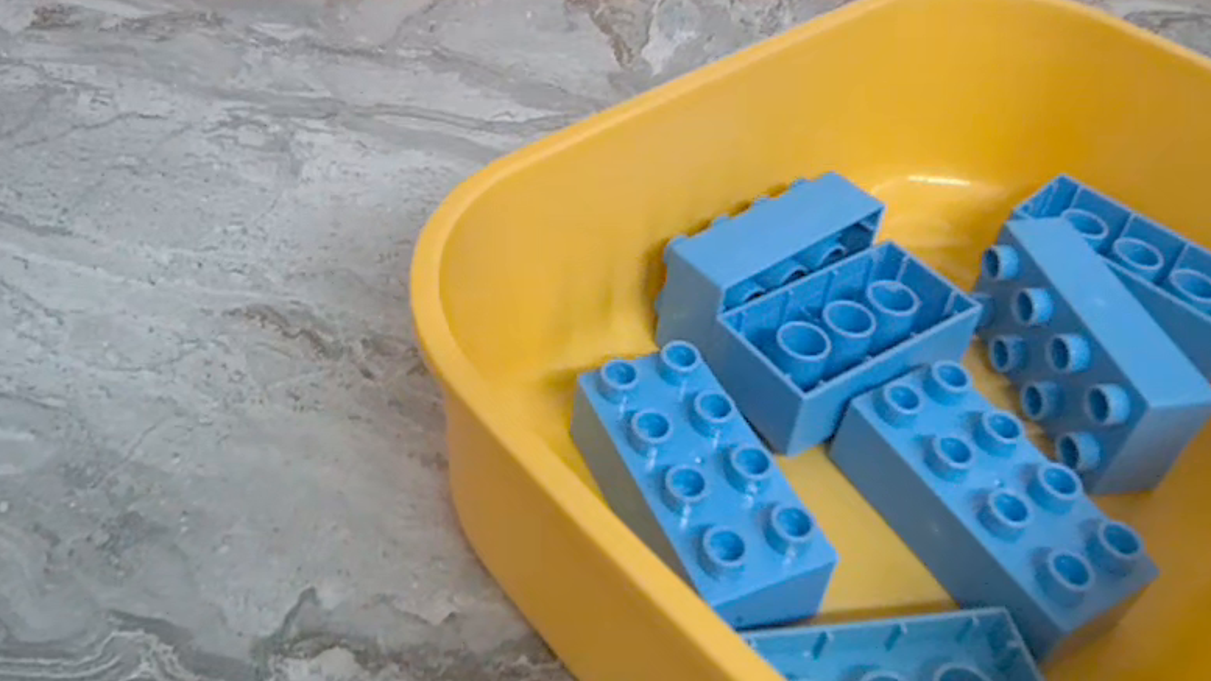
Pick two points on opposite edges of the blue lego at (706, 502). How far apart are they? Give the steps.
True span ~ 6.7 cm
Opposite edges: (609, 362), (788, 621)
Span in the image = sqrt((788 - 609)**2 + (621 - 362)**2) = 315 px
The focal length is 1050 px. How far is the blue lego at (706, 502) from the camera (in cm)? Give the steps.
Depth = focal length * true span / span in the image = 1050 * 6.7 / 315 = 22.3 cm
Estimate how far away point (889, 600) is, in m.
0.232
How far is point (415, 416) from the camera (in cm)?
26.3
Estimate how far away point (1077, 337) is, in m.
0.258
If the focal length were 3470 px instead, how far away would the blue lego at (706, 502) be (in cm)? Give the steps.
Depth = focal length * true span / span in the image = 3470 * 6.7 / 315 = 73.8 cm
